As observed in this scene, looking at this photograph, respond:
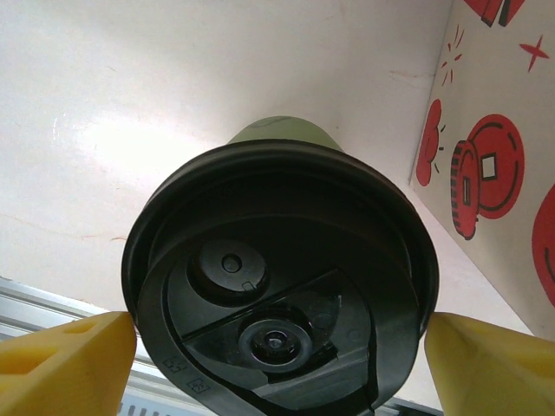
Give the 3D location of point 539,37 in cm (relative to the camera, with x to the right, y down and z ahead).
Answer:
(7.3, -4.7, 9.3)

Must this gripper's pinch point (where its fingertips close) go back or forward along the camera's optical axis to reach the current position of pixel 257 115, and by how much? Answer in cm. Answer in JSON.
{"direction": "forward", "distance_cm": 8.7}

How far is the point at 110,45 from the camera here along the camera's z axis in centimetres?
16.8

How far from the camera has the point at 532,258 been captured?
9.5 centimetres

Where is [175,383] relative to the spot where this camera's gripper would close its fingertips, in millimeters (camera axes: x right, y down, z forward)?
(-30, 16, 1)

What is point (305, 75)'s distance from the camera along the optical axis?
0.563ft

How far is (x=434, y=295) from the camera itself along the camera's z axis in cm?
9.1

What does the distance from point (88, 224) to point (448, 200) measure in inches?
8.08

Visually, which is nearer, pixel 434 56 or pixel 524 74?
pixel 524 74

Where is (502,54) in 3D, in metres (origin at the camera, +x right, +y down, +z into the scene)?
(0.074, -0.050, 0.110)

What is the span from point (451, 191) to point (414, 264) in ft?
0.23

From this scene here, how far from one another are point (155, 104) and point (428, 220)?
0.560 feet

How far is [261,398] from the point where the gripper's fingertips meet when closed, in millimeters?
21

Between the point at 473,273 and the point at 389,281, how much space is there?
181mm

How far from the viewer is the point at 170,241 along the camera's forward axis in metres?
0.08

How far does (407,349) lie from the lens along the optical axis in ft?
0.28

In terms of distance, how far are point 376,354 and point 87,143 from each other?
184 millimetres

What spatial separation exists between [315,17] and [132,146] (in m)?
0.12

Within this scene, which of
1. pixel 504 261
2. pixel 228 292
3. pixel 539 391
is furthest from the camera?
pixel 504 261

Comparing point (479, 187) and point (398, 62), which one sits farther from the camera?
point (398, 62)

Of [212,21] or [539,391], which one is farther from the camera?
[212,21]

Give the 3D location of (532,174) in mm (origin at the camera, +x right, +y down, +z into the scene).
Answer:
(72, -9, 94)

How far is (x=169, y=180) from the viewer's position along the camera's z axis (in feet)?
0.28

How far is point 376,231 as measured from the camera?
7.7 cm

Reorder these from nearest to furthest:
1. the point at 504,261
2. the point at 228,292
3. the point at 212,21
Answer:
1. the point at 228,292
2. the point at 504,261
3. the point at 212,21

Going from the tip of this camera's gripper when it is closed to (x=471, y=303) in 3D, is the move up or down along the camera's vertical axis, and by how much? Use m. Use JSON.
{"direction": "down", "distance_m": 0.033}

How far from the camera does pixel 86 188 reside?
203mm
